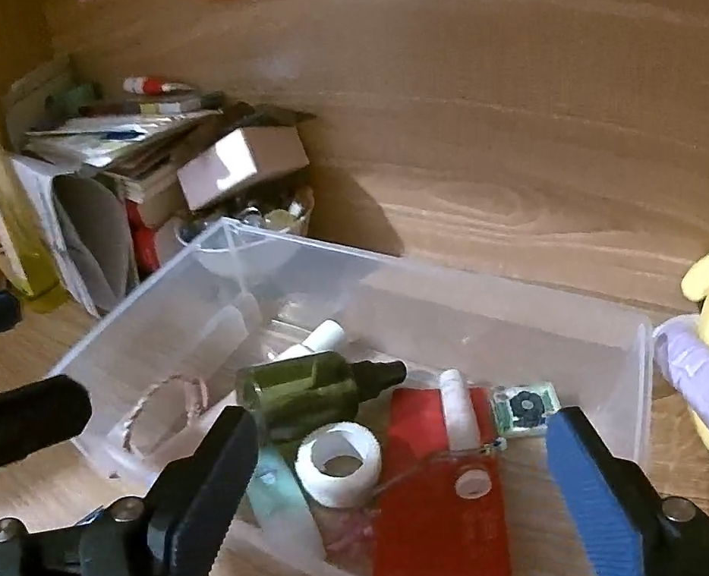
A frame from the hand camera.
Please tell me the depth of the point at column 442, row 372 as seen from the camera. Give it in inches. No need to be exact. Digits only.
11

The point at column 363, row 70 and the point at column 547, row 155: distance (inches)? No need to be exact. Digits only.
5

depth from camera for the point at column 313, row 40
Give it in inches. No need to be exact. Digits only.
12

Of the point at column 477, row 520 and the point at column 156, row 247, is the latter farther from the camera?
Yes.

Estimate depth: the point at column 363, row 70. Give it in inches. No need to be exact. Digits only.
12

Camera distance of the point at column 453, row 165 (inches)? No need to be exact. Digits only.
12

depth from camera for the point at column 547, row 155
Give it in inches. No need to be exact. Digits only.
11

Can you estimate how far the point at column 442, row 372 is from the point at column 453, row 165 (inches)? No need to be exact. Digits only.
6

